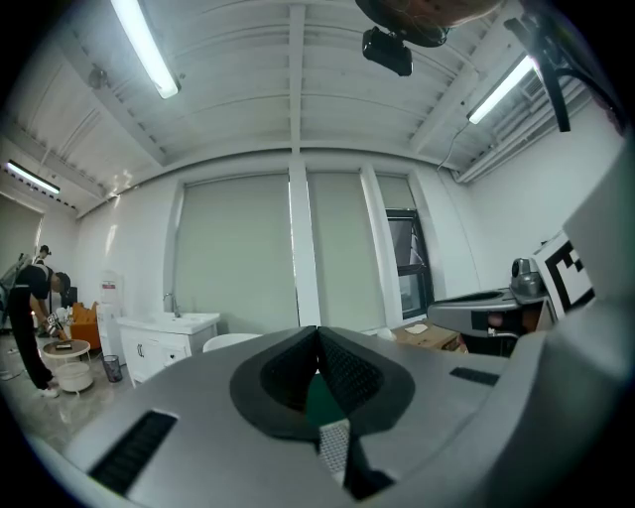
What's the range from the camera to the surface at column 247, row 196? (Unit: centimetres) 175.2
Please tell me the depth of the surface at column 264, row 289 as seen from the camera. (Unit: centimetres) 156.2
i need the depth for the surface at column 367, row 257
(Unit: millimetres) 1784
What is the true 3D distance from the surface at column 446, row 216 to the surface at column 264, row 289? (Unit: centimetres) 276.8
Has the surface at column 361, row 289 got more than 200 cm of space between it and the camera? No.
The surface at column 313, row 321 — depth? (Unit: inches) 55.7
